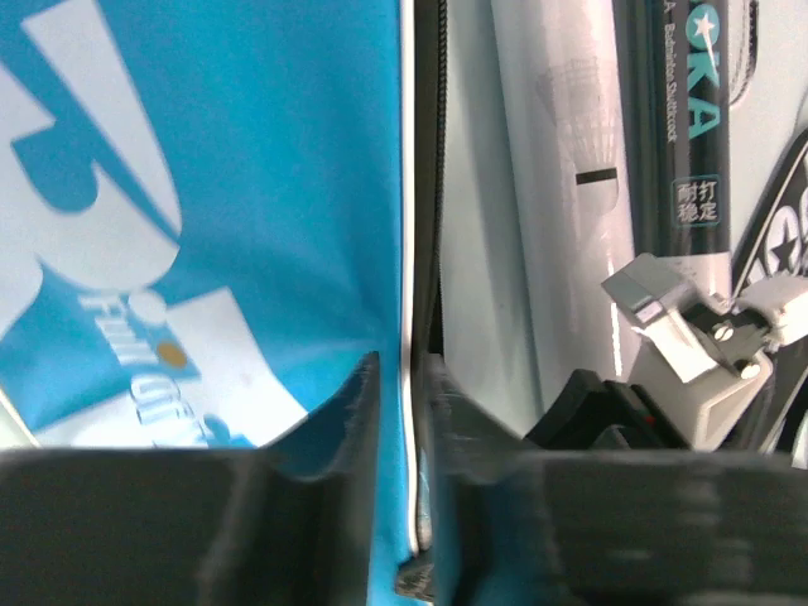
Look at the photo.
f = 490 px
Side offset from my fingertips to the blue cover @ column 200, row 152? (Unit: meters) Leave out the unit. Positive means right.
Answer: -0.078
